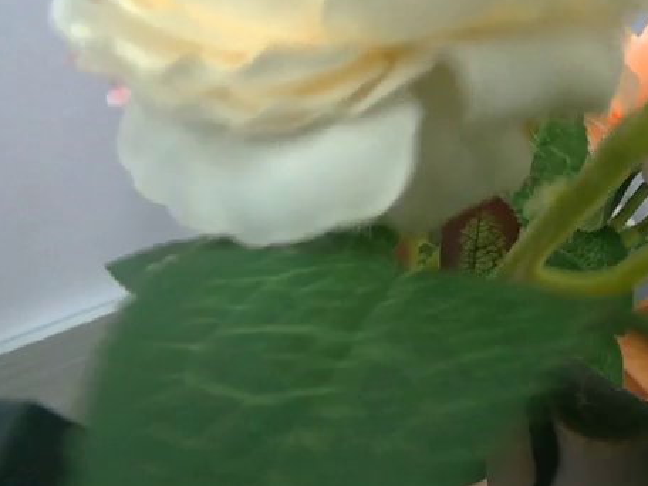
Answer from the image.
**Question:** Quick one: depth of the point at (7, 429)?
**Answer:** 3.7 centimeters

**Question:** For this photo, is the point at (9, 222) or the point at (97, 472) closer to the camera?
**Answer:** the point at (97, 472)

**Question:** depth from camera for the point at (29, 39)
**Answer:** 49.3 centimeters

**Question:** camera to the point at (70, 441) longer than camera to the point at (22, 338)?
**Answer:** no

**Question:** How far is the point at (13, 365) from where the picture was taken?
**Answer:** 61.7 centimeters

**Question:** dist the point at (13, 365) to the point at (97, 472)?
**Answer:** 63.8 centimeters

